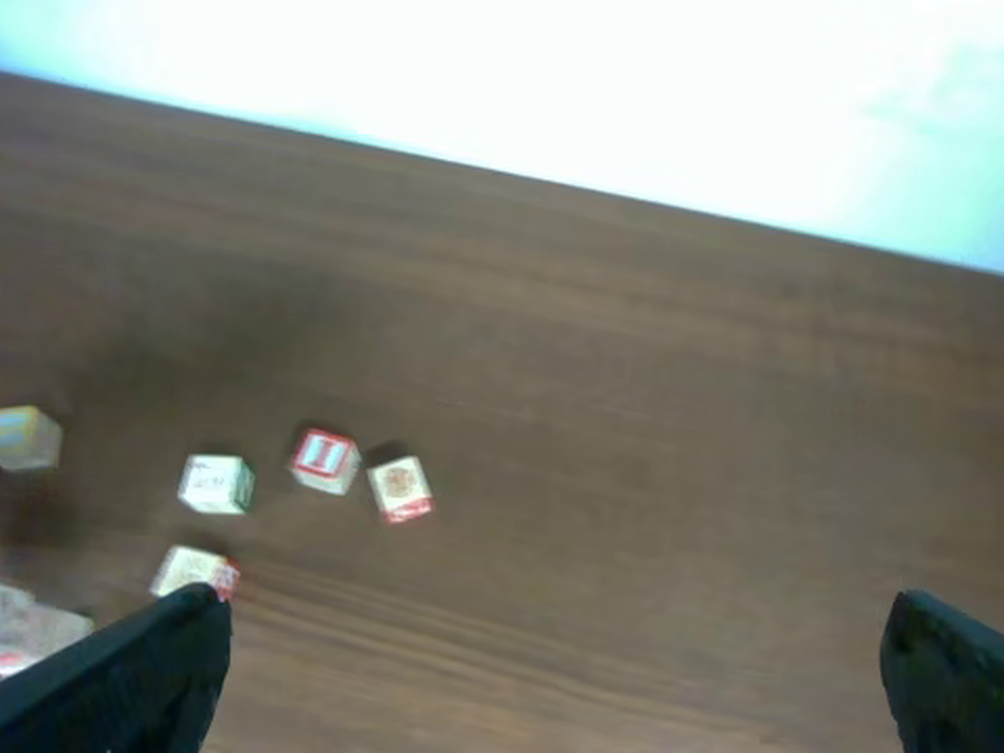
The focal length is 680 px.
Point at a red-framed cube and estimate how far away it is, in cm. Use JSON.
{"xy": [323, 463], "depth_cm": 44.2}
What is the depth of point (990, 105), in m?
0.486
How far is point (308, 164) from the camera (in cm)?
61.4
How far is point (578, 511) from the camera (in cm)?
47.1
